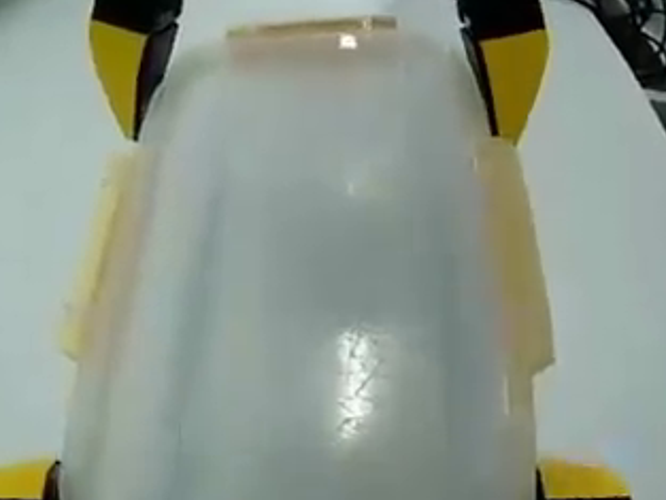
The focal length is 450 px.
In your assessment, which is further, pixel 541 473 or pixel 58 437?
pixel 58 437

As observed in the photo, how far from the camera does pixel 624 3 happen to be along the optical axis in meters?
0.397

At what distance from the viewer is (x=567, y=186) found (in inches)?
7.51

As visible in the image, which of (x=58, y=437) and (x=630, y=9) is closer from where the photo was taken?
(x=58, y=437)

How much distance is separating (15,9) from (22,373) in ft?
1.506

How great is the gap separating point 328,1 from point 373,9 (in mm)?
33

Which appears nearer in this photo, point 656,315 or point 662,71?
point 656,315

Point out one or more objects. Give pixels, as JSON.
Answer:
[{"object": "clear plastic food container", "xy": [307, 337]}]

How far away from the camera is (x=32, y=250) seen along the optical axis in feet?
0.687

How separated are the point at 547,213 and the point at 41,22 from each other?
0.468 metres

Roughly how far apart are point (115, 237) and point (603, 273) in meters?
0.219

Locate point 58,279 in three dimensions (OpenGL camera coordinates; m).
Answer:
(-0.139, -0.015, -0.198)

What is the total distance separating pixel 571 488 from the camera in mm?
120

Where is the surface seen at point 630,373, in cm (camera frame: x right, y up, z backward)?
(12.1, -4.9, -14.9)

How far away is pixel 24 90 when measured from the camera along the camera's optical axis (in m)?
0.285

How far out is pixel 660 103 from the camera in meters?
0.340

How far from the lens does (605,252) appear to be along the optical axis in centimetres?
17.4

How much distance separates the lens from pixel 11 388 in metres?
0.174
